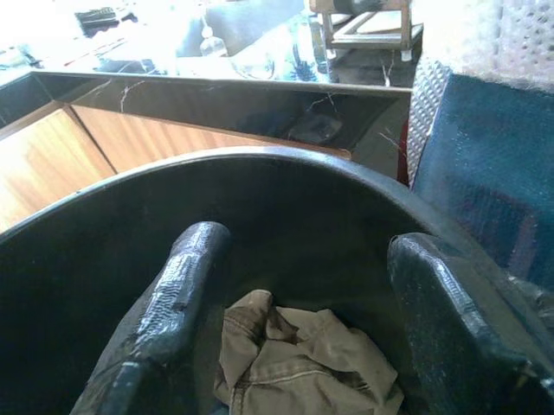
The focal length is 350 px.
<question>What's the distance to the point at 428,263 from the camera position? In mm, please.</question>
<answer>76 mm</answer>
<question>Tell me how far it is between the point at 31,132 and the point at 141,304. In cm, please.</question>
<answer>122.0 cm</answer>
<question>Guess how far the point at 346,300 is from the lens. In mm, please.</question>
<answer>230 mm</answer>
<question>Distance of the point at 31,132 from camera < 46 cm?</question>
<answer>no</answer>
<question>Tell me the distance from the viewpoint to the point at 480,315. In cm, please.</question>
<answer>6.1 cm</answer>
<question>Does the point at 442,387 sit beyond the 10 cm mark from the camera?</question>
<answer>no</answer>
